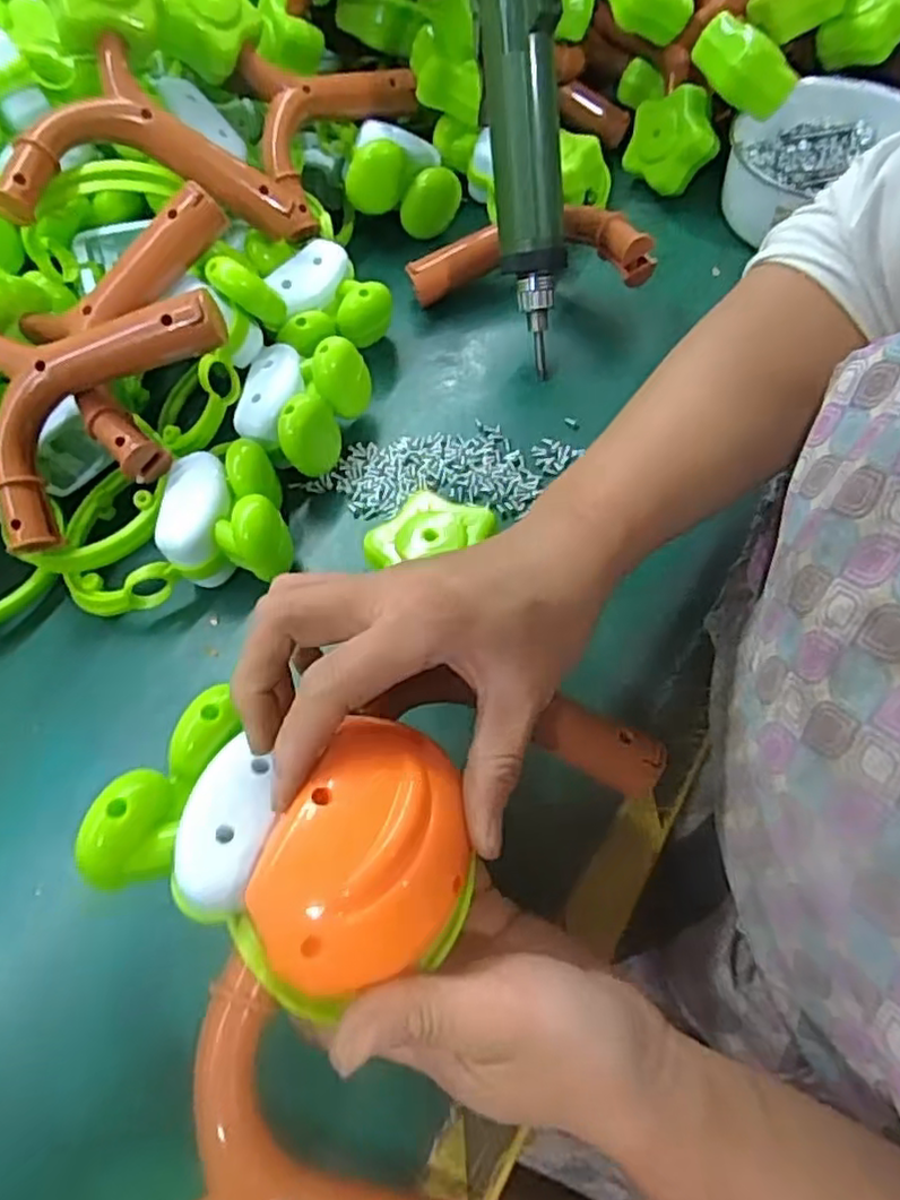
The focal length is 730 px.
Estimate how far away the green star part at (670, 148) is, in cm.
55.0
